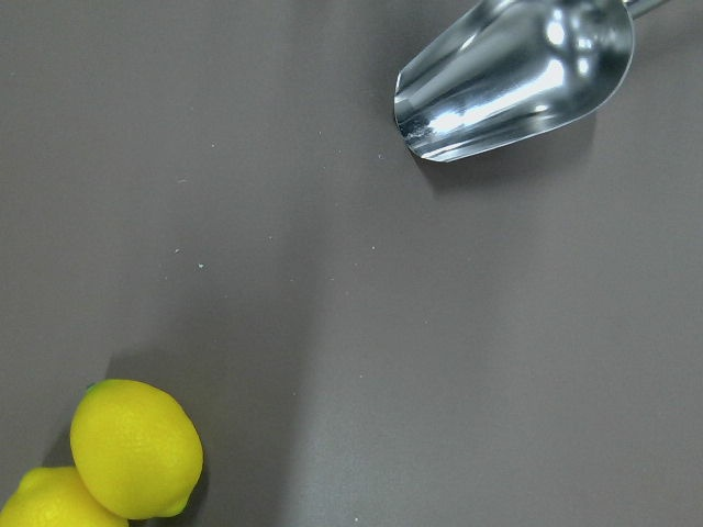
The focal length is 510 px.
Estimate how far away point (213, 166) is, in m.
0.348
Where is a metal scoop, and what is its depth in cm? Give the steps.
Location: (519, 68)
Opposite edges: (394, 104), (632, 27)
Size in pixels = sqrt((632 - 394)^2 + (104 - 27)^2) = 250 px
Actual size: about 14.8 cm
Distance = focal length * actual size / size in pixels = 510 * 14.8 / 250 = 30.2 cm
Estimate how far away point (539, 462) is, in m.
0.332
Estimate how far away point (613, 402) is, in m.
0.333
